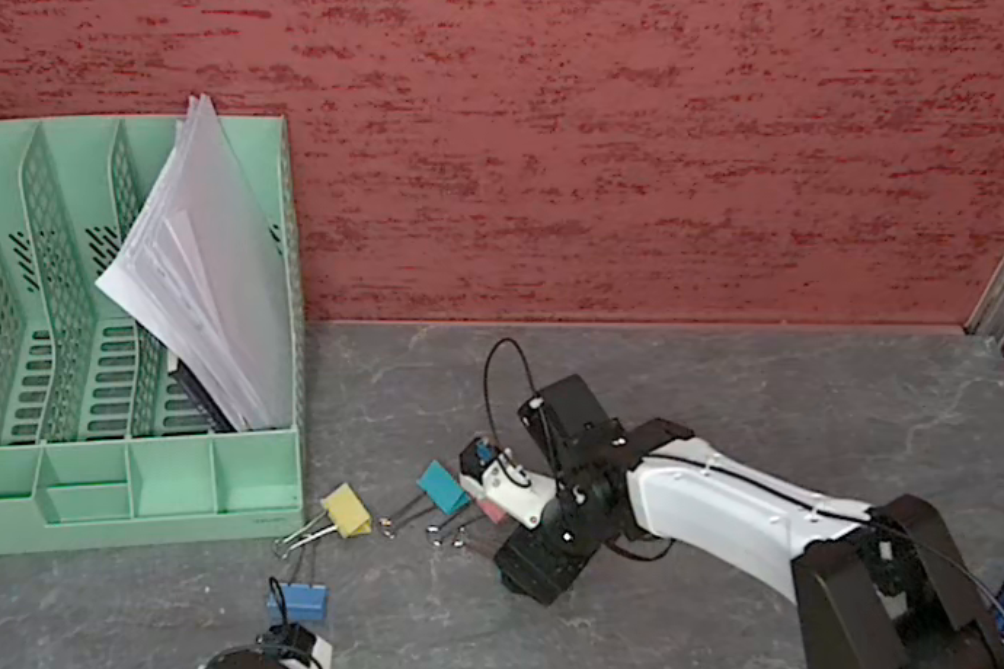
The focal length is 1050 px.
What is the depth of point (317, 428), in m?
1.139
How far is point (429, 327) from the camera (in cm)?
124.3
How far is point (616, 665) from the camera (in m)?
0.968
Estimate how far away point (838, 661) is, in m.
0.579
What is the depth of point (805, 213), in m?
1.149
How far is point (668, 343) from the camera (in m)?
1.224
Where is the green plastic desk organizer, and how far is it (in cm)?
(80, 426), 113.1 cm
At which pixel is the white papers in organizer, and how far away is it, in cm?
(202, 262), 95.8 cm
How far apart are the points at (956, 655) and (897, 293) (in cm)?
75.5
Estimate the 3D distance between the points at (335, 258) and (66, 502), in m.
0.397
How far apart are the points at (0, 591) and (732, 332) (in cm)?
84.5
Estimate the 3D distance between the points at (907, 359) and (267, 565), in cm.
76.2
